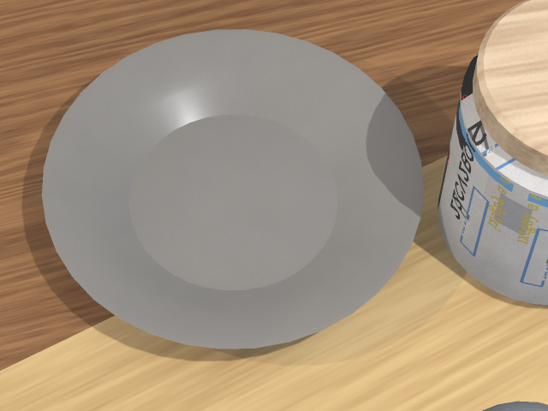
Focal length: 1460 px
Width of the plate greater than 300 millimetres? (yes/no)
No.
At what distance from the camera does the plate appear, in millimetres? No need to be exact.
580 millimetres, roughly.
